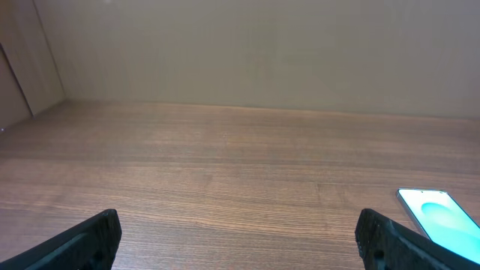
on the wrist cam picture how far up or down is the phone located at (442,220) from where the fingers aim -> Just 16.1 cm down.
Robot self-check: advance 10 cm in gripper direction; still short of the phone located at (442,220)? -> Yes
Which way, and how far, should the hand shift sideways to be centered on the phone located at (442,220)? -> Should be 25.9 cm to the right.
